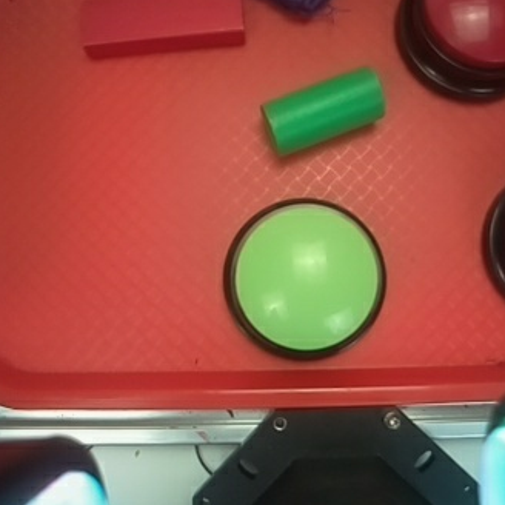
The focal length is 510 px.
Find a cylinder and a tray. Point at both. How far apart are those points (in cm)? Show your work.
Cylinder: at (324, 110), depth ≈ 26.2 cm
Tray: at (66, 294), depth ≈ 28.0 cm
Offset in the image plane ≈ 17.2 cm
Depth offset = 28.0 - 26.2 = 1.8 cm
Distance = sqrt(offset in the image plane^2 + depth offset^2) = sqrt(17.2^2 + 1.8^2) = 17.3 cm
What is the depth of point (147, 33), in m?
0.274
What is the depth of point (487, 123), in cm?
28.9
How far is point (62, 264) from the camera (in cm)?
28.0
